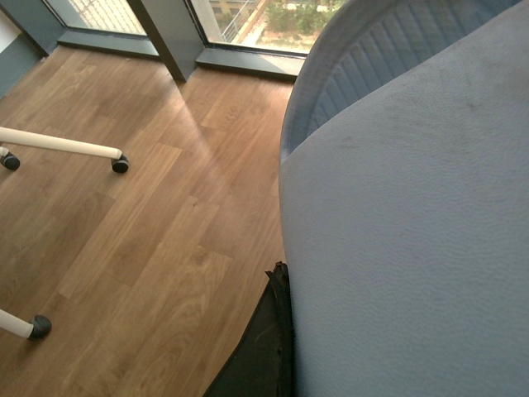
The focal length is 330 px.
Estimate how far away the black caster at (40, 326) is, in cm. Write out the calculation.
Physical size ~ 5.5 cm
Edges: (39, 338), (41, 316)
Size in pixels = sqrt((41 - 39)**2 + (338 - 316)**2) = 22 px
Depth = focal length * physical size / size in pixels = 330 * 5.5 / 22 = 82.5 cm
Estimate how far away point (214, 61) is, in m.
1.17
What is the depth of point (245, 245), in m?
0.77
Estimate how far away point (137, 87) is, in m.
1.26
